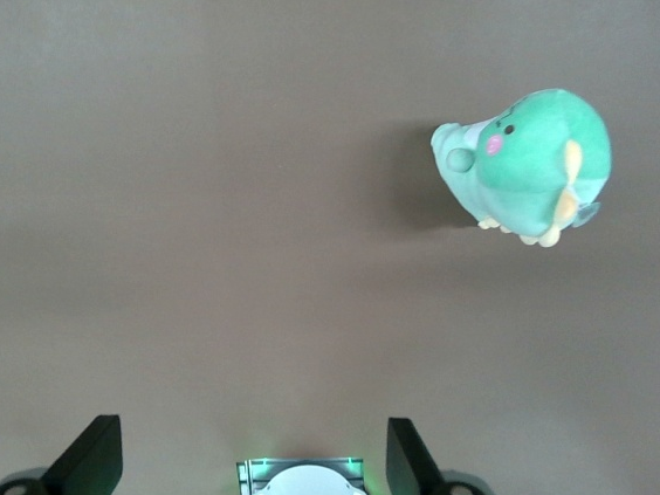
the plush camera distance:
368 mm
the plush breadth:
163 mm
